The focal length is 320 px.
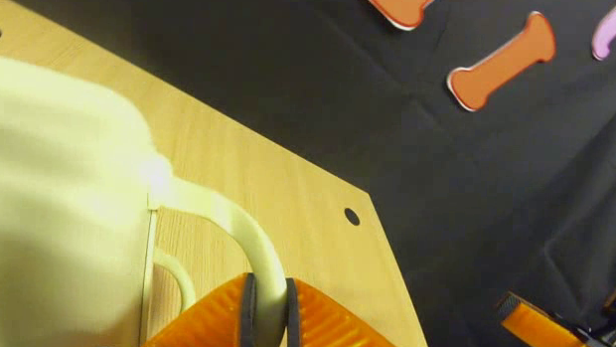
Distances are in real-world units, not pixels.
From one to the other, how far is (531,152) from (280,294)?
31.11 inches

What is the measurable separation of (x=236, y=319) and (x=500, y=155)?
78.6 centimetres

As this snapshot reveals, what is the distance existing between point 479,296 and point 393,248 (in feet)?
1.116

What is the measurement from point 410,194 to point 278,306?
749mm

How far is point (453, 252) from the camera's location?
80.6 cm

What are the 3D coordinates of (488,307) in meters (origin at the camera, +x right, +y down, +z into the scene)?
(0.566, 0.482, 0.792)

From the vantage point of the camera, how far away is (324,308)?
11.4 centimetres

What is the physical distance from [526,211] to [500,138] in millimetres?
234

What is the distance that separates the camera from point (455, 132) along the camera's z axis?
2.379 ft

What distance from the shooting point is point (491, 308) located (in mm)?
788

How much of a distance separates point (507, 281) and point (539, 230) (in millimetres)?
197

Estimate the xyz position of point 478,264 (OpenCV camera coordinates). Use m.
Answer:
(0.487, 0.303, 0.782)

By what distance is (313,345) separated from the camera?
8.9 centimetres

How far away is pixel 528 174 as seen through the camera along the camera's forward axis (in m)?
0.676

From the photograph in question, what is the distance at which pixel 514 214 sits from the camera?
71.2 centimetres

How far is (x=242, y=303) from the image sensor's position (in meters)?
0.114

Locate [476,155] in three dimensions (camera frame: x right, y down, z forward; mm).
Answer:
(424, -41, 719)

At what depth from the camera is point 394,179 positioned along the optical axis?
827 mm
